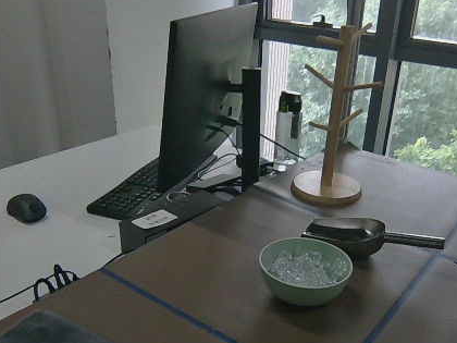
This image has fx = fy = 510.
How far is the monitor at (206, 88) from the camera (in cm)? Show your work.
Physical span ≈ 31.4 cm
Edge pixels: (198, 168), (214, 11)
Span in the image = √((214 − 198)² + (168 − 11)²) = 158 px
Depth = focal length × physical span ÷ span in the image = 510 × 31.4 ÷ 158 = 101.4 cm
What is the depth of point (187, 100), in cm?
92.8
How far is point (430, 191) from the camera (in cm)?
112.5
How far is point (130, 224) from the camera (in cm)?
99.4
